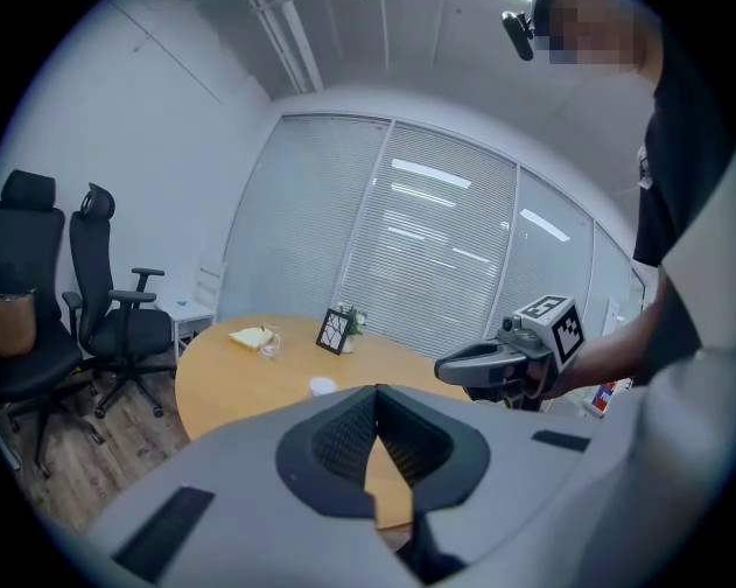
point (470, 177) depth value	42.3 inches.
depth of point (299, 195)	48.1 inches.
depth at point (357, 433)	3.2 inches.
point (359, 320) / point (357, 433) distance	22.8 inches.
3D dist point (470, 177) to point (469, 233)	18.2 inches.
estimated depth of point (359, 320)	25.9 inches.
estimated depth of point (498, 267)	42.5 inches.
